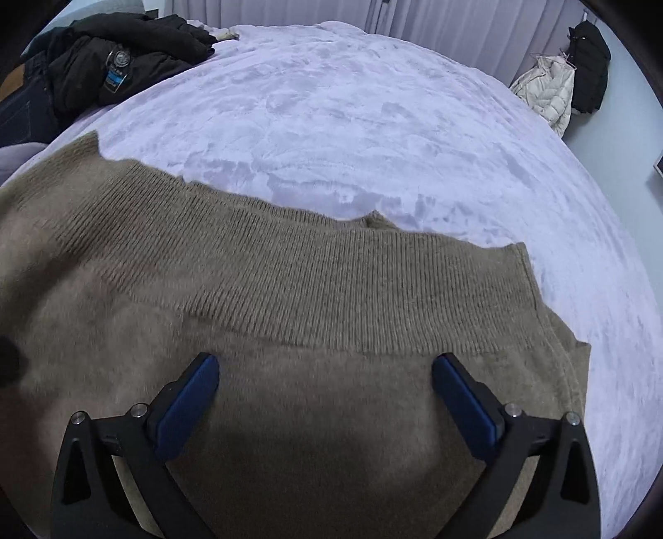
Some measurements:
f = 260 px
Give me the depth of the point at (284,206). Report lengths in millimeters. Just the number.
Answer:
152
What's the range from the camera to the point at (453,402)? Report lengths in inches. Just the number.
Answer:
3.3
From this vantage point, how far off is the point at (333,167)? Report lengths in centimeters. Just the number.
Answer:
17.4
